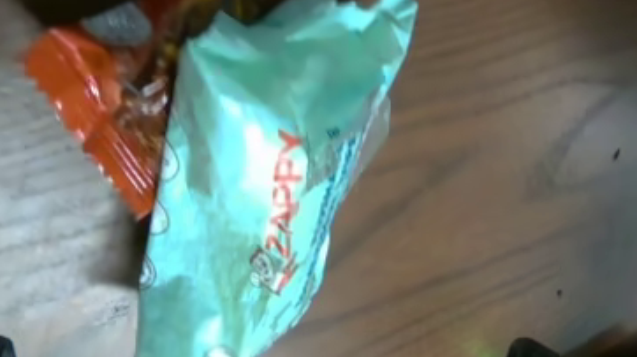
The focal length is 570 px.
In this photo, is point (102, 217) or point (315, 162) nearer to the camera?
point (315, 162)

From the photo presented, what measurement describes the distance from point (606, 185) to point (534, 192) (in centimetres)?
5.2

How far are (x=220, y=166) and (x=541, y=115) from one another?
0.580 ft

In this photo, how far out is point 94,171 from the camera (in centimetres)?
16.0

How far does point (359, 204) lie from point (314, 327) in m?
0.057

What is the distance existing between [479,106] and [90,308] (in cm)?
16.2

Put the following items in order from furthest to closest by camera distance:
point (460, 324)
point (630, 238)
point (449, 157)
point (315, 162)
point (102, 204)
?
point (630, 238)
point (460, 324)
point (449, 157)
point (102, 204)
point (315, 162)

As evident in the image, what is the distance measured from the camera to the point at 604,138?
282mm

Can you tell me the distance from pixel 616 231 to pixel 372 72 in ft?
0.820

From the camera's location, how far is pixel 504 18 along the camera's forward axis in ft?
0.712

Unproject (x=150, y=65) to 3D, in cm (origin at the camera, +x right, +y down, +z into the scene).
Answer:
(-3.9, -2.6, 12.8)

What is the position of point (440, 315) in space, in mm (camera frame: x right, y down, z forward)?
(57, 65, 279)

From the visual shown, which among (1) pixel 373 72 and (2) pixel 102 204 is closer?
(1) pixel 373 72

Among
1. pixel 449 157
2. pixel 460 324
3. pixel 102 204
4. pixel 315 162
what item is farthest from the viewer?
pixel 460 324

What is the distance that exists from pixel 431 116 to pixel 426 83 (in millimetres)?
15

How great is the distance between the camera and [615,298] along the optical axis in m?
0.360

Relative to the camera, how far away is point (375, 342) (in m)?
0.264

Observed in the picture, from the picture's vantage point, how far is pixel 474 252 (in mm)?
270

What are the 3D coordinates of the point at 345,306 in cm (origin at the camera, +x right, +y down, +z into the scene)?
(1.1, 5.4, 24.3)

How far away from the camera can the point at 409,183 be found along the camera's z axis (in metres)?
0.230

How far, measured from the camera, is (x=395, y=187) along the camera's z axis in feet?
0.744

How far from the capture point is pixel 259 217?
123mm
